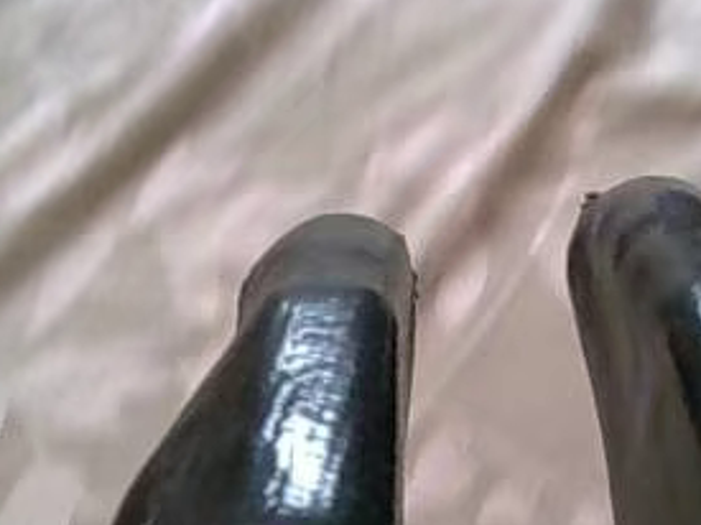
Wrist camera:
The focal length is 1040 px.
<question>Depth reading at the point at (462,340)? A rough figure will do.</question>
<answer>~318 millimeters</answer>
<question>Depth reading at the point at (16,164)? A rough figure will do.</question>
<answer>~365 millimeters</answer>
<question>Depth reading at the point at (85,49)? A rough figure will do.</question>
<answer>~397 millimeters</answer>
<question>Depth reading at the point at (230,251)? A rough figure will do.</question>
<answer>~342 millimeters</answer>
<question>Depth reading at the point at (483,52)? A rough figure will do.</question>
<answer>~391 millimeters</answer>
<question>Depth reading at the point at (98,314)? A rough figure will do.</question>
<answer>~329 millimeters</answer>
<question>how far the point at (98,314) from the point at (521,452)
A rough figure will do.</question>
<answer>~137 millimeters</answer>
